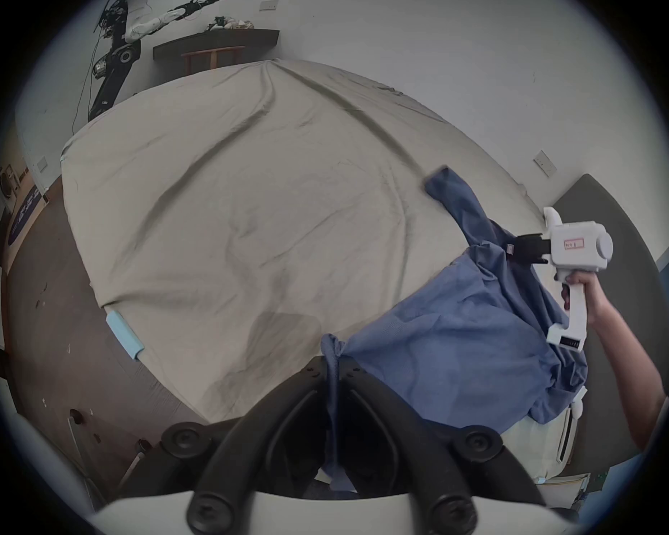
Prompt: Estimate the distance between the camera and the spot at pixel column 213, row 246.
Response: 6.7 in

Prompt: Does the spot at pixel column 249, row 142 lie farther from the camera than the spot at pixel column 156, row 245? Return a boolean.
Response: true

Prompt: need distance the spot at pixel column 367, row 285 to the spot at pixel column 319, row 292
Response: 2.0 in

Prompt: For this photo, is the spot at pixel column 367, row 285 or the spot at pixel column 403, row 116 closer to the camera?
Response: the spot at pixel column 367, row 285

Prompt: Tell me how far into the scene the spot at pixel column 361, row 312 sits, measured from the camera.
Response: 7.2 in

